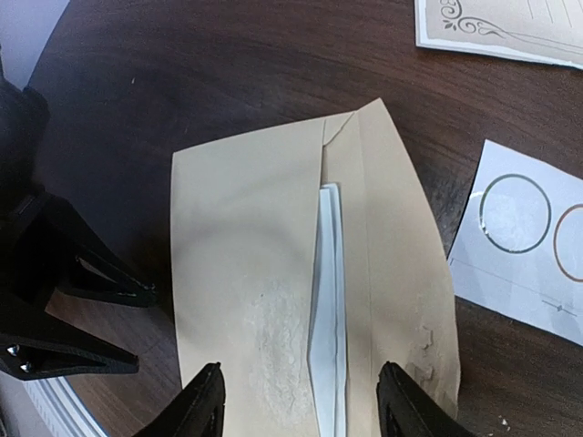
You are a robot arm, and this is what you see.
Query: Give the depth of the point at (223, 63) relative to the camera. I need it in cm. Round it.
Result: 17 centimeters.
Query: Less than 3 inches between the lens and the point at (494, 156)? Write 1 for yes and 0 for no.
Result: 0
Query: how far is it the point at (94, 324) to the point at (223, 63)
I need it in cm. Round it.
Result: 21 centimeters.
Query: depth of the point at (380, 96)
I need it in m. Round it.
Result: 0.13 meters.
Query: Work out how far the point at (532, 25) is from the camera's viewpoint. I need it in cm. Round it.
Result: 10 centimeters.
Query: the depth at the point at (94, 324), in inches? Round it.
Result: 8 inches.
